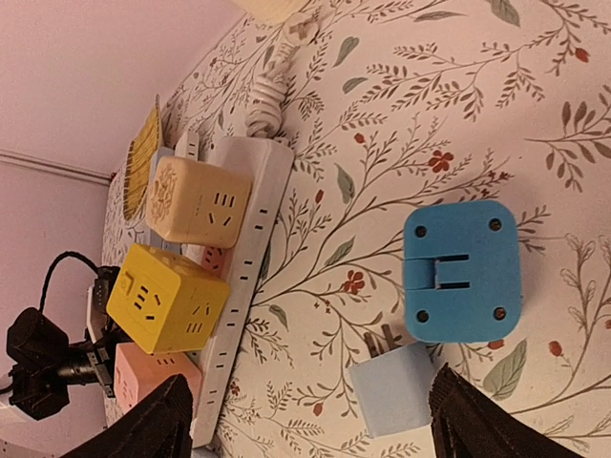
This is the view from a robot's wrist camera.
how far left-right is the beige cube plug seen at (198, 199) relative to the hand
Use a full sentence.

The side-to-side move that centers the gripper on the beige cube plug seen at (198, 199) is 7.2 cm to the left.

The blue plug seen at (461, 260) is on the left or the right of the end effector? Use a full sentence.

To grasp the blue plug seen at (461, 260), the jaws have to slide right.

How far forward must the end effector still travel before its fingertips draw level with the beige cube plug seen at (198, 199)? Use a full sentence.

In the pointing direction, the distance still to close between the jaws and the beige cube plug seen at (198, 199) is 13.1 cm.

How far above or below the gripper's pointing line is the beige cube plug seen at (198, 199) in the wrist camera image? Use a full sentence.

In the eye-in-hand camera, the up/down gap between the gripper's aim and the beige cube plug seen at (198, 199) is 1.6 cm up.

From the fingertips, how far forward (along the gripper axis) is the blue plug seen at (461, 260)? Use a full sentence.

The gripper's remaining advance to be level with the blue plug seen at (461, 260) is 5.5 cm.

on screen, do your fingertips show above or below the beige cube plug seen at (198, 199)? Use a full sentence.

In the picture, the fingertips are below the beige cube plug seen at (198, 199).

